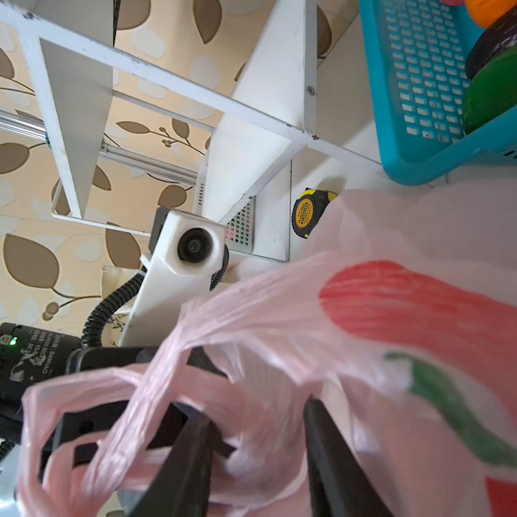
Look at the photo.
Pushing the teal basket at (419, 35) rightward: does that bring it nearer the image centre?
no
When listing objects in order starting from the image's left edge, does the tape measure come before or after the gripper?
after
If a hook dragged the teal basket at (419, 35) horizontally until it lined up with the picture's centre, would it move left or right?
left
